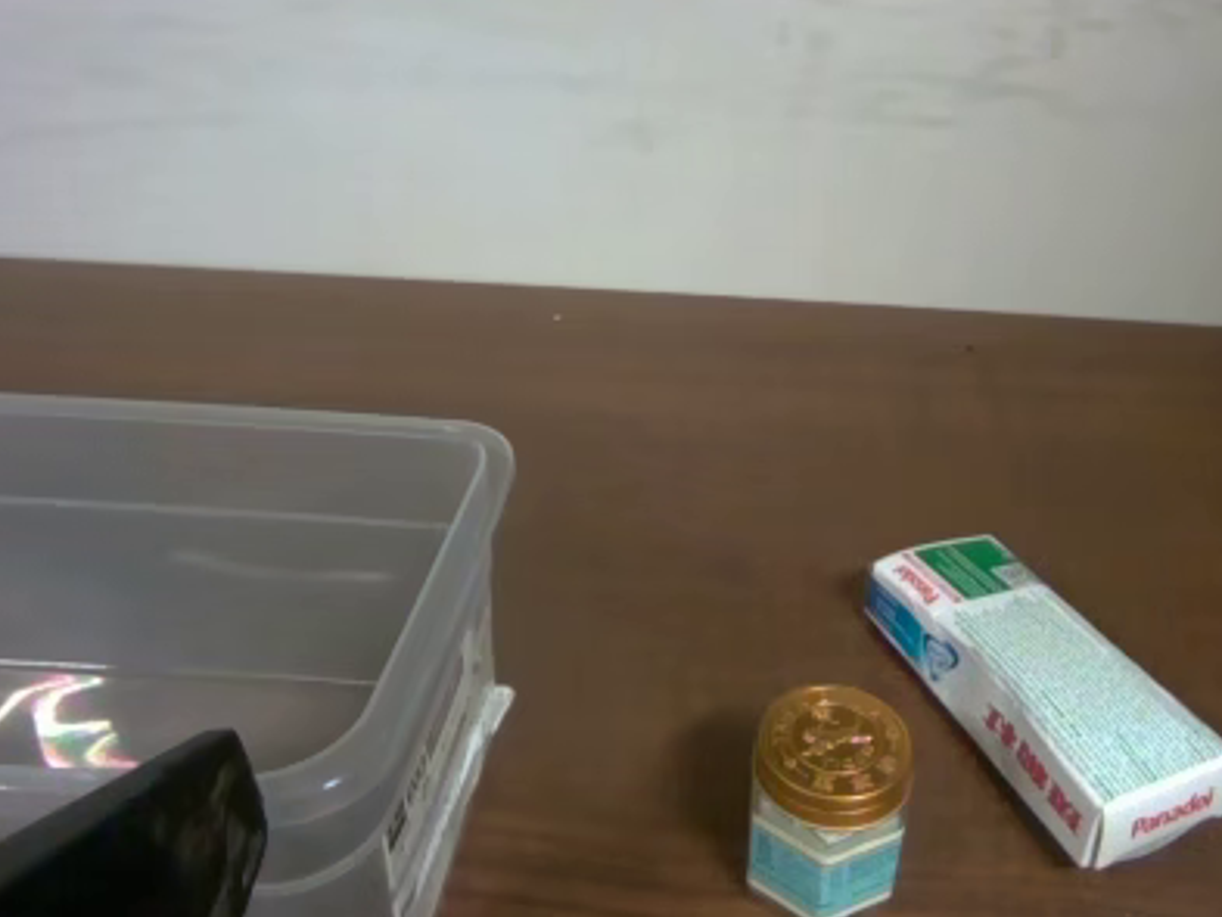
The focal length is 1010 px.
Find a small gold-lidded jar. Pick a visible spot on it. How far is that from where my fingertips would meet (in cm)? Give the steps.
Where the fingertips would meet: pixel (741, 787), depth ~ 9.5 cm
Small gold-lidded jar: pixel (831, 750), depth ~ 25.0 cm
Ahead = object depth - fingertip depth = 25.0 - 9.5 = 15.5 cm
Right of the fingertips ~ 2.2 cm
Down from the fingertips ~ 4.8 cm
Total distance = sqrt(ahead**2 + right**2 + down**2) = sqrt(15.5**2 + 2.2**2 + 4.8**2) = 16.4 cm
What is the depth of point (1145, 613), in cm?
38.4
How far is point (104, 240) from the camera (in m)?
0.63
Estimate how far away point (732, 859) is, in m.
0.28
